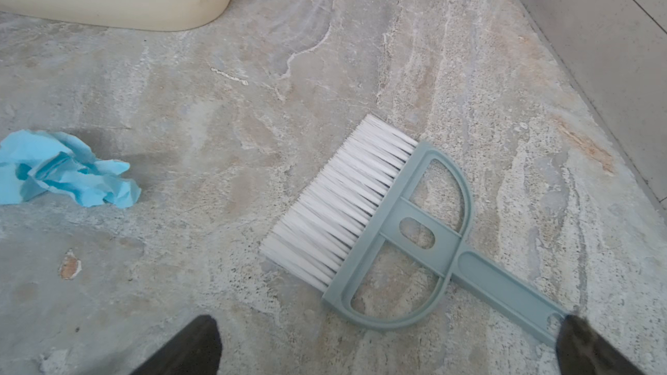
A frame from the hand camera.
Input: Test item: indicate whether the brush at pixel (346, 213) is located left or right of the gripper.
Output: left
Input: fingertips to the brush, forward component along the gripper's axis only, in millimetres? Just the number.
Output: 94
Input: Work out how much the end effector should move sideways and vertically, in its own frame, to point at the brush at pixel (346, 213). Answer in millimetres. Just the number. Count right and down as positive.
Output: -16, 35
